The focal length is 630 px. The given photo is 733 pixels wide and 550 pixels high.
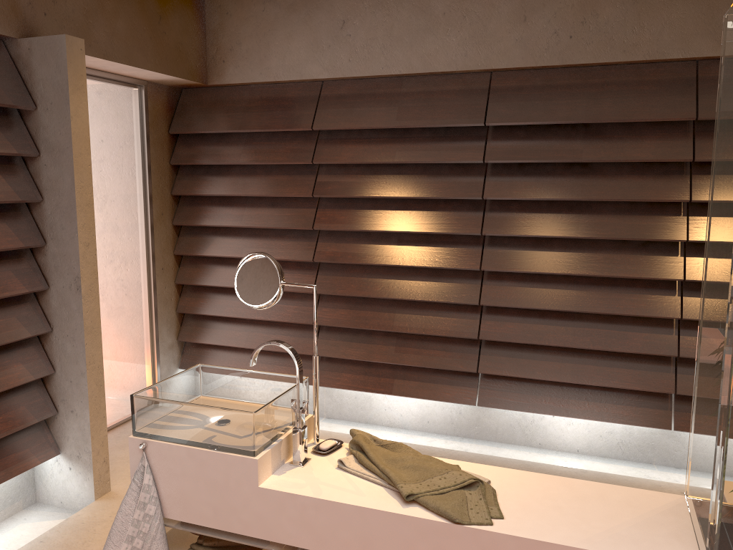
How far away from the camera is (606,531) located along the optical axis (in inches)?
58.9

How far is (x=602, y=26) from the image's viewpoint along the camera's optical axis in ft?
10.2

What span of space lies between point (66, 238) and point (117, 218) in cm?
95

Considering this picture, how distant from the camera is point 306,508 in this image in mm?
1662

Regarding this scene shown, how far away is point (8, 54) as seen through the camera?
2647 millimetres

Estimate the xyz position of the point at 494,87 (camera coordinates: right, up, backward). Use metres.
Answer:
(0.68, 0.98, -3.34)

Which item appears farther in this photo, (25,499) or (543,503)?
(25,499)

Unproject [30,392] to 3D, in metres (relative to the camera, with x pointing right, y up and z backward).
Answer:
(-1.47, -0.51, -2.77)

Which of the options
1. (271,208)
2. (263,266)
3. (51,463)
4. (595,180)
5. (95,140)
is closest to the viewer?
(263,266)

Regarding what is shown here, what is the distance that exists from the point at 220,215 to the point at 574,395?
91.4 inches

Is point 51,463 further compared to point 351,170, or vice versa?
point 351,170

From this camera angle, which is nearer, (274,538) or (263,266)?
(274,538)

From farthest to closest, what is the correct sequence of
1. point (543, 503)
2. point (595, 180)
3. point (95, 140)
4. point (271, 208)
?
point (271, 208), point (95, 140), point (595, 180), point (543, 503)

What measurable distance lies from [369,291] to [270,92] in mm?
1343

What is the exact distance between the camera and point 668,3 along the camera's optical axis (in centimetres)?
298

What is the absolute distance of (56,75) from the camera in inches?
102

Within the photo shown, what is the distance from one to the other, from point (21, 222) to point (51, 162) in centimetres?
28

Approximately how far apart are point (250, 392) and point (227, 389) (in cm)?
9

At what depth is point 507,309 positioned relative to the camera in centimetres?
345

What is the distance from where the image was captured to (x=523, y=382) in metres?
3.47

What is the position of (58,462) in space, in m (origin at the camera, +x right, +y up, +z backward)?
(-1.40, -0.85, -2.89)

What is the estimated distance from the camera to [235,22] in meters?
3.77

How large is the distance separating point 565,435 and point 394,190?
166cm
